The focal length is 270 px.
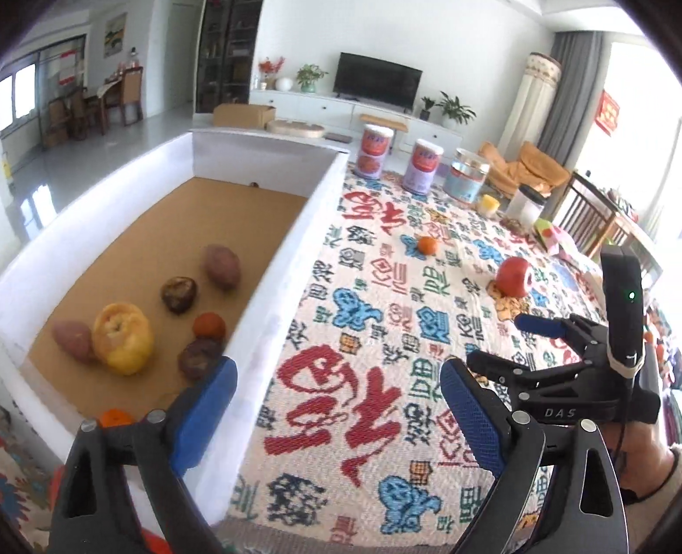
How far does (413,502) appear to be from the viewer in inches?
6.37

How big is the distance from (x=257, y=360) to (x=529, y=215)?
0.672m

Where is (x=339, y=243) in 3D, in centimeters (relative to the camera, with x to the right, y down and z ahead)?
(-0.2, -4.8, 38.7)

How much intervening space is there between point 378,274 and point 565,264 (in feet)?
1.911

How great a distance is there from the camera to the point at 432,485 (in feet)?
0.572

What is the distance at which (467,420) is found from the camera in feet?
0.265

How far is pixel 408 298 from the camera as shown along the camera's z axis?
0.334m

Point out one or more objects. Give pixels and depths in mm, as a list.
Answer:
- yellow fruit [122,339]: 163 mm
- jar [524,206]: 531 mm
- small yellow pot [489,203]: 563 mm
- white box [297,241]: 216 mm

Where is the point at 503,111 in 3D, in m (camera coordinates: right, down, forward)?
(1.784, -1.822, 2.148)

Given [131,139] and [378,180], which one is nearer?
[378,180]

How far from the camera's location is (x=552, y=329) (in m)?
0.171

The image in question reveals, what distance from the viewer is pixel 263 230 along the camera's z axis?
370 mm

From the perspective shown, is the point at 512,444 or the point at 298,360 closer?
the point at 512,444

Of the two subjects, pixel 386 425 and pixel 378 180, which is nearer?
pixel 386 425

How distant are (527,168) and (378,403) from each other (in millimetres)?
2587

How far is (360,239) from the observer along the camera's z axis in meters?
0.402

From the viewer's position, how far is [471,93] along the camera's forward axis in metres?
2.134

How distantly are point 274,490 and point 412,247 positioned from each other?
0.374m
